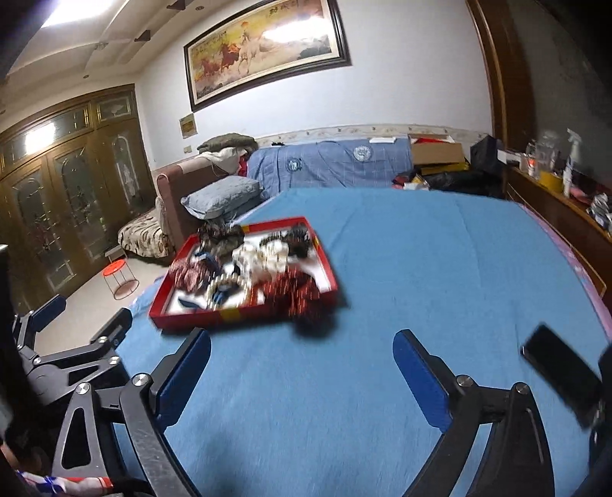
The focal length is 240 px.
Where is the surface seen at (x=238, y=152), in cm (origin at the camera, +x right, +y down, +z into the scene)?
(-61.6, -108.8, 205.3)

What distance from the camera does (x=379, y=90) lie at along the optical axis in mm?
1443

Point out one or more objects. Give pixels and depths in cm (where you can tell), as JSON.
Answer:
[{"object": "red dotted scrunchie", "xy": [298, 291], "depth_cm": 27.0}, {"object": "tray", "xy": [237, 317], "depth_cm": 28.3}, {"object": "cluttered wooden sideboard", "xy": [555, 199]}, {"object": "black phone", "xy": [559, 371]}, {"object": "grey pillow", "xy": [222, 195], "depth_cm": 169.5}, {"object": "red stool", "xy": [115, 270], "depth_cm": 176.8}]

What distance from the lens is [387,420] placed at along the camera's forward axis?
160 millimetres

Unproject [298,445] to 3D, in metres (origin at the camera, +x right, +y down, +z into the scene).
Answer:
(-0.002, 0.153, 0.154)

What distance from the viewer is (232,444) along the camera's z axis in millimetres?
155

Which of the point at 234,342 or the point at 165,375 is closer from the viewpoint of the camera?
the point at 165,375

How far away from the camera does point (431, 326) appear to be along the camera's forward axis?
0.240m

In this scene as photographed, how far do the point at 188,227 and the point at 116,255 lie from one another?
1.886 metres

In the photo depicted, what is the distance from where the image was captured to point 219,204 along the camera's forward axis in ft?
5.398

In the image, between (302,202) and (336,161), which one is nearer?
(302,202)

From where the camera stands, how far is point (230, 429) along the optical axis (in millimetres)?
168

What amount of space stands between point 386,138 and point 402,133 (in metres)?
0.172

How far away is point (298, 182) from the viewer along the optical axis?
1.847m

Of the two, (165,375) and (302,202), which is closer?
(165,375)

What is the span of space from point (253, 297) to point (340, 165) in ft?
5.256

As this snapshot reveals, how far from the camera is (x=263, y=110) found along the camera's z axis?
6.404 feet

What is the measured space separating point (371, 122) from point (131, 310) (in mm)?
2021
